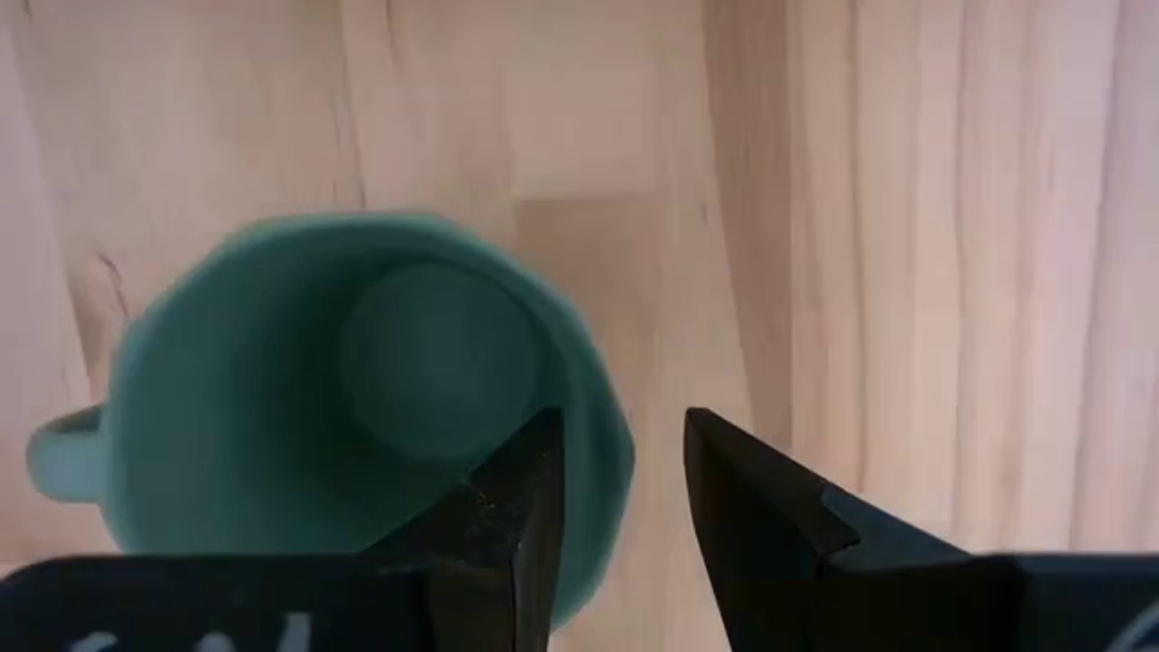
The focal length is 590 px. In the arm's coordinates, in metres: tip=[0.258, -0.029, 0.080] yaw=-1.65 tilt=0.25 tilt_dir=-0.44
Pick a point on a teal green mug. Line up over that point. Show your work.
Teal green mug: at (359, 346)
Going straight down, the gripper lands at: (583, 352)
Error right in the picture: about -0.071 m
Error up in the picture: about 0.004 m
Picture right, in the arm's axes = (cos(yaw), sin(yaw)) = (cos(-1.65), sin(-1.65)) = (-0.079, -0.997)
Picture up, in the arm's axes = (-sin(yaw), cos(yaw)) = (0.997, -0.079)
Move = error right * picture right + error up * picture up = -0.071 * (-0.079, -0.997) + 0.004 * (0.997, -0.079) = (0.010, 0.070) m
New position = tip + move = (0.258, -0.029) + (0.010, 0.070) = (0.268, 0.041) m
Distance to move = sqrt(0.010^2 + 0.070^2) = 0.071 m
Lined up already (within 0.02 m)? 0.071 >= 0.02, so no
